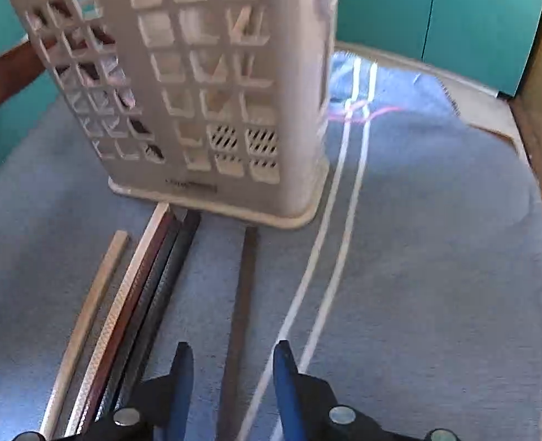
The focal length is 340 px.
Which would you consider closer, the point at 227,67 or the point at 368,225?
the point at 227,67

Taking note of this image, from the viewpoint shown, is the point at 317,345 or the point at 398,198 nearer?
the point at 317,345

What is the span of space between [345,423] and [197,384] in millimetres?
77

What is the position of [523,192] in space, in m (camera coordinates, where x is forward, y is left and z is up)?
(0.165, -0.154, 0.023)

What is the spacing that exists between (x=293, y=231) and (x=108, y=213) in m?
0.110

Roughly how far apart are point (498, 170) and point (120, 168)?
226 mm

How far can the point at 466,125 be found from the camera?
202 mm

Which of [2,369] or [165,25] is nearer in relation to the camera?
[165,25]

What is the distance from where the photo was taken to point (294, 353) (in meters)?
0.134

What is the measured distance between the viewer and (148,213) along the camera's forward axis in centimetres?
18.6

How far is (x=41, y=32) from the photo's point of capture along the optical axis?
10.9 cm

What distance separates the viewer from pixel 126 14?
0.098 m

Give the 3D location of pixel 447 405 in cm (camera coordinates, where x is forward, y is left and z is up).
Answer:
(11.3, -7.7, -7.4)

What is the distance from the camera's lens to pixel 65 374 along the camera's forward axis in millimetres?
124

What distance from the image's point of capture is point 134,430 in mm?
64

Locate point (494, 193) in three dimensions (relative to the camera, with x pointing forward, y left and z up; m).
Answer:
(0.168, -0.131, 0.020)

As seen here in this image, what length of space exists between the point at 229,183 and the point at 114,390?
0.361ft

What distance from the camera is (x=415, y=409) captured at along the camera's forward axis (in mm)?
115

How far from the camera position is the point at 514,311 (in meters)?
0.132

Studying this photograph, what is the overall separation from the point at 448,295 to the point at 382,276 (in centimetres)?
3.5

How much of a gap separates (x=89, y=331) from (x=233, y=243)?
0.277ft
